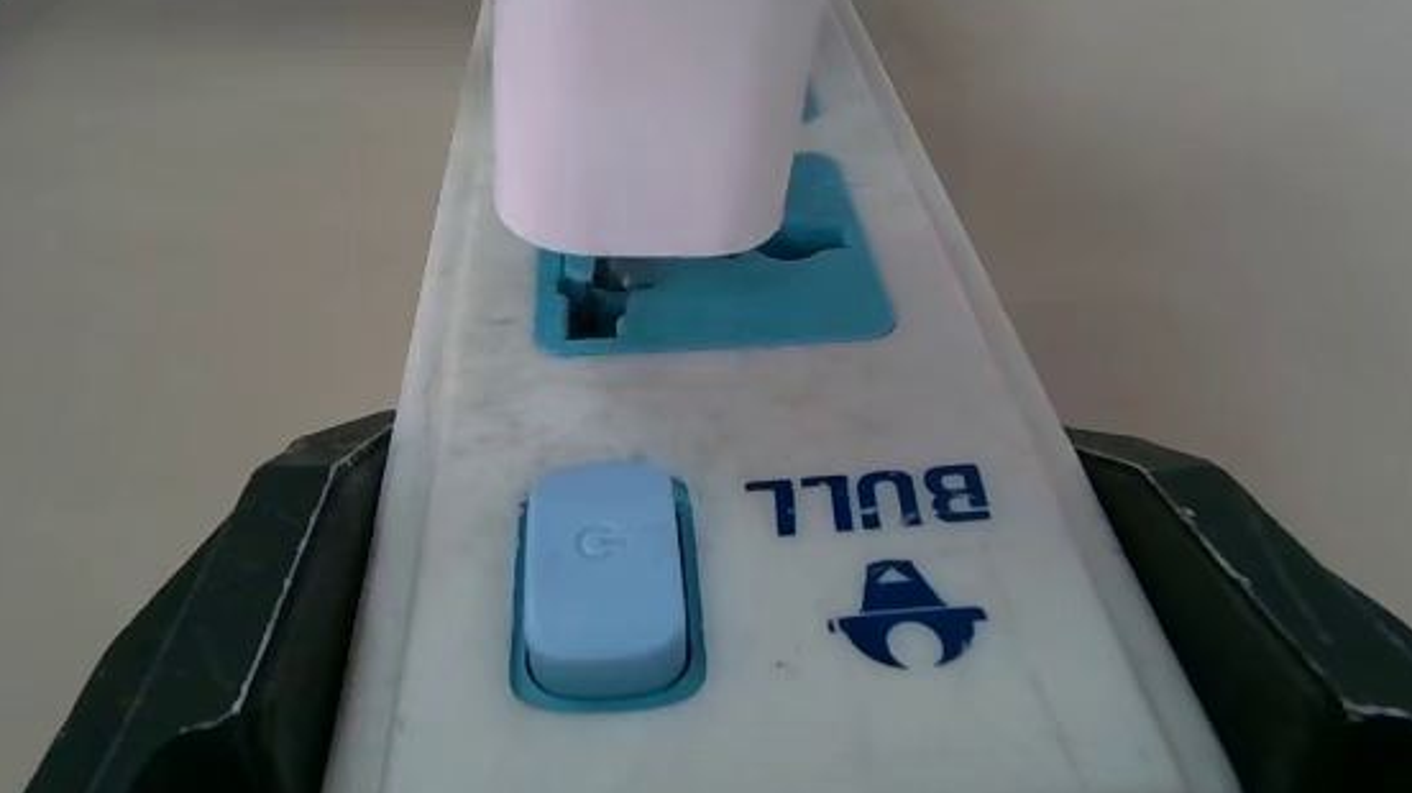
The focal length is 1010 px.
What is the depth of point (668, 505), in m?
0.074
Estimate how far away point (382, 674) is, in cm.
6.7
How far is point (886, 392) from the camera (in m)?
0.085
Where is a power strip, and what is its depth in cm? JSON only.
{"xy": [883, 482], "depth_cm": 7.7}
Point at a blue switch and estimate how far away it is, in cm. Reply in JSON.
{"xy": [604, 589], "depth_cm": 6.9}
